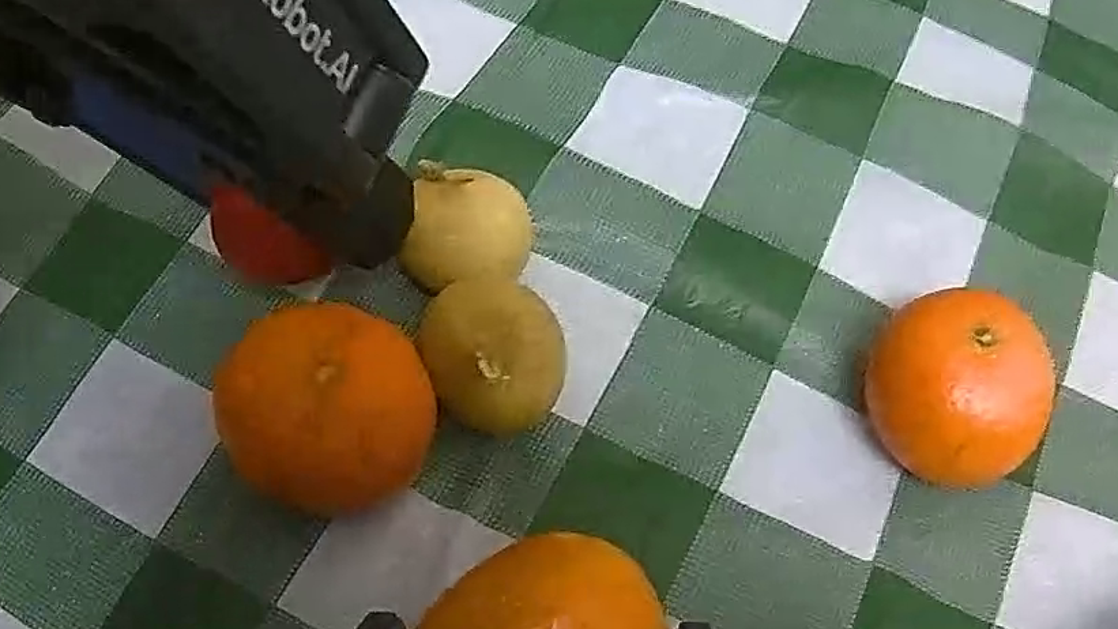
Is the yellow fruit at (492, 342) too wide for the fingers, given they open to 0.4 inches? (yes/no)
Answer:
yes
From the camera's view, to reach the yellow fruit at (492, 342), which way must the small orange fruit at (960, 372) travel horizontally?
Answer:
left
